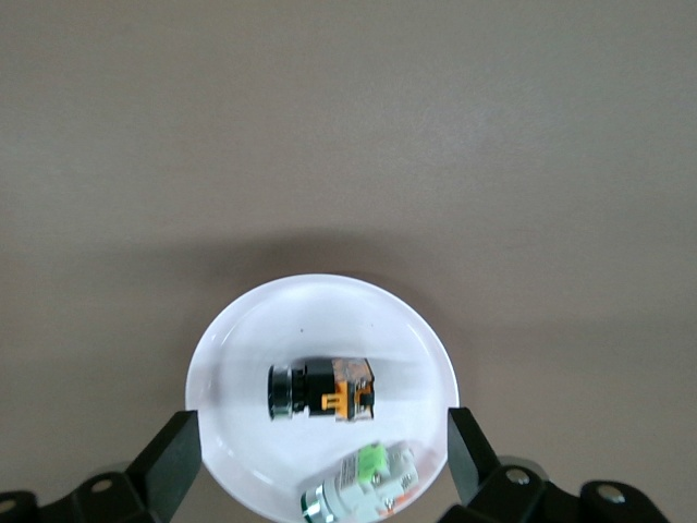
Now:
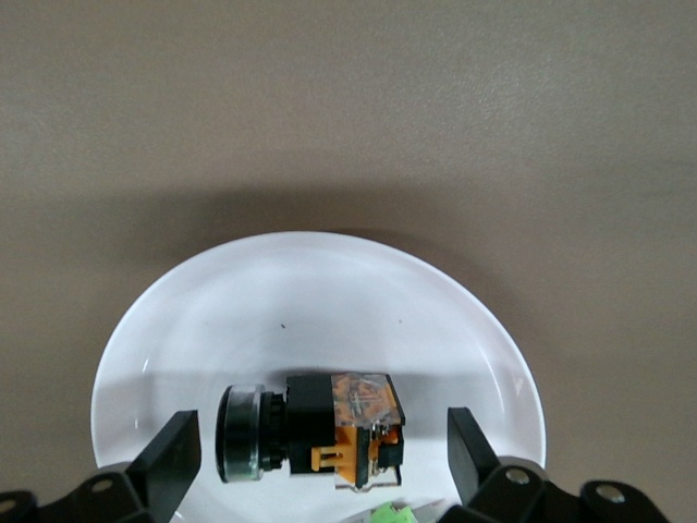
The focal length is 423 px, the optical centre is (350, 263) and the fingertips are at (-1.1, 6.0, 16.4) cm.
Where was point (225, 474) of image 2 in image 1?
[273, 414]
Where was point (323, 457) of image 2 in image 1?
[329, 401]
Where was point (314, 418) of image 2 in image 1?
[323, 379]
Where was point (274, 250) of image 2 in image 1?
[296, 285]
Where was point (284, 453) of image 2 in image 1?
[306, 401]
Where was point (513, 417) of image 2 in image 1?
[442, 383]
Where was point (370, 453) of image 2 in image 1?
[355, 399]
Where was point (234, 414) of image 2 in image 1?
[277, 380]
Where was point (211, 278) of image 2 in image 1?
[258, 303]
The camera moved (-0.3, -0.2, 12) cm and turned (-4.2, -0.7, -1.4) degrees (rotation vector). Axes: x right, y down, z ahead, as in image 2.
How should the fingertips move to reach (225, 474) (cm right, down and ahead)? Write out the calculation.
In image 1: (273, 414)
Lens distortion: small
Corrected for the turn = (273, 414) rotated by (4.2, 0.7, 1.4) degrees = (277, 378)
Parallax in y = 378 - 474 = -96 px
Pixels from centre = 378 - 263 = 115 px
Depth = (focal length * move down - pixels from centre * move ahead) / parallax = (423 * (-0.2) - 115 * 12) / (-96) = (-84.6 - 1380) / (-96) = -1464.6 / (-96) = 15.3 cm
Right of the camera = (x - centre x) * depth / focal length = (225 - 350) * 15.3 / 423 = -4.5 cm
Down from the camera = (y - centre y) * depth / focal length = (474 - 263) * 15.3 / 423 = 7.6 cm
Offset = (right, down, depth) - fingertips = (-4.5, 7.6, 15.3) - (-1.1, 6.0, 16.4) = (-3.4, 1.6, -1.1) cm
Between the fingers? maybe
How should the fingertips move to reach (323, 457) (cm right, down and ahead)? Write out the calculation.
In image 1: (329, 401)
Lens distortion: small
Corrected for the turn = (329, 401) rotated by (4.2, 0.7, 1.4) degrees = (332, 367)
Parallax in y = 367 - 457 = -90 px
Pixels from centre = 367 - 263 = 104 px
Depth = (focal length * move down - pixels from centre * move ahead) / parallax = (423 * (-0.2) - 104 * 12) / (-90) = (-84.6 - 1248) / (-90) = -1332.6 / (-90) = 14.8 cm
Right of the camera = (x - centre x) * depth / focal length = (323 - 350) * 14.8 / 423 = -0.9 cm
Down from the camera = (y - centre y) * depth / focal length = (457 - 263) * 14.8 / 423 = 6.8 cm
Offset = (right, down, depth) - fingertips = (-0.9, 6.8, 14.8) - (-1.1, 6.0, 16.4) = (0.2, 0.8, -1.6) cm
Between the fingers? yes
